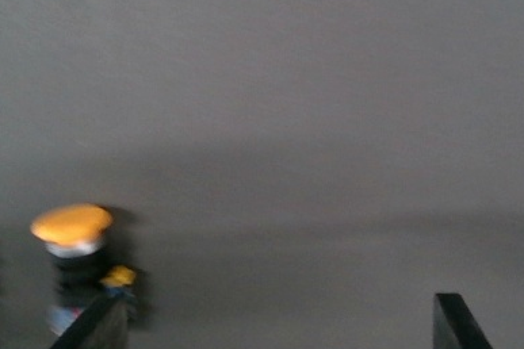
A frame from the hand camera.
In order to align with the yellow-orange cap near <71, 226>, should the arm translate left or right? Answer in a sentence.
From the hand's current position, the yellow-orange cap near <71, 226> is to the left.
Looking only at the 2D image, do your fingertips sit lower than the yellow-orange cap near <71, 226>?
Yes.
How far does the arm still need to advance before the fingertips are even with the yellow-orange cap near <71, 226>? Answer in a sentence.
The approach-axis offset between the TCP and the yellow-orange cap near <71, 226> is 5.3 in.
